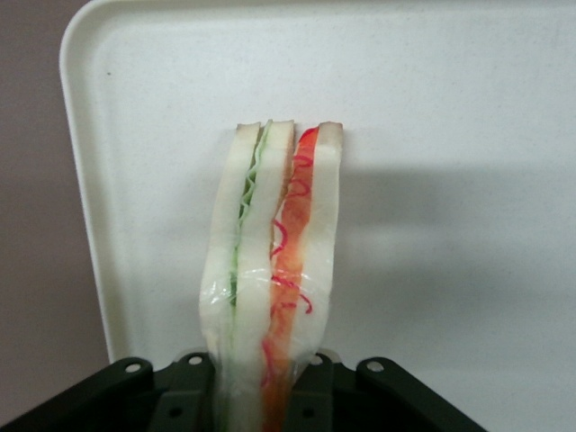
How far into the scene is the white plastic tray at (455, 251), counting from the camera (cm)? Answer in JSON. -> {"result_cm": 18.4}
